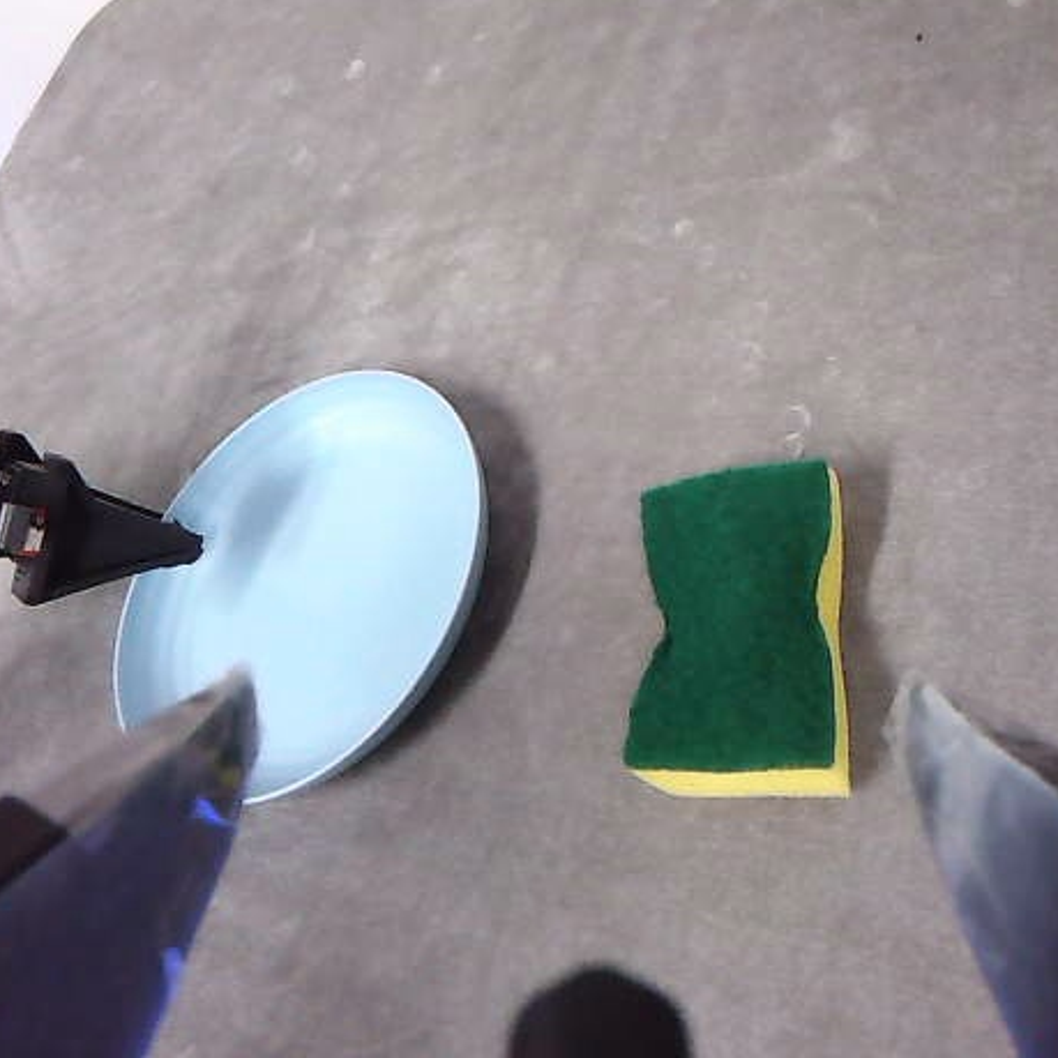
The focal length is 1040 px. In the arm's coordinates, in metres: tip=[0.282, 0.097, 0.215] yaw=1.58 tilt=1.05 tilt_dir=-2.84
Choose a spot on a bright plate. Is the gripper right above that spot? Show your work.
Bright plate: pixel (337, 510)
Going straight down, the gripper lands at: (915, 985)
Error right in the image ≈ -0.224 m
Error up in the image ≈ 0.216 m
Image right, in the arm's axes = (cos(yaw), sin(yaw)) = (cos(1.58), sin(1.58)) = (-0.009, 1.000)
Image up, in the arm's axes = (-sin(yaw), cos(yaw)) = (-1.000, -0.009)
Move = error right × image right + error up × image up = -0.224 × (-0.009, 1.000) + 0.216 × (-1.000, -0.009) = (-0.214, -0.226) m
Goal = tip + move = (0.282, 0.097) + (-0.214, -0.226) = (0.068, -0.129) m
Length of the move = √((-0.214)² + (-0.226)²) = 0.311 m
Lined up (within 0.02 m)? 0.311 ≥ 0.02, so no
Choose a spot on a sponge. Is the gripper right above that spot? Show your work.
Sponge: pixel (741, 699)
Going straight down, the gripper lands at: (915, 985)
Error right in the image ≈ -0.030 m
Error up in the image ≈ 0.073 m
Image right, in the arm's axes = (cos(yaw), sin(yaw)) = (cos(1.58), sin(1.58)) = (-0.009, 1.000)
Image up, in the arm's axes = (-sin(yaw), cos(yaw)) = (-1.000, -0.009)
Move = error right × image right + error up × image up = -0.030 × (-0.009, 1.000) + 0.073 × (-1.000, -0.009) = (-0.073, -0.031) m
Goal = tip + move = (0.282, 0.097) + (-0.073, -0.031) = (0.209, 0.066) m
Length of the move = √((-0.073)² + (-0.031)²) = 0.079 m
Lined up (within 0.02 m)? 0.079 ≥ 0.02, so no
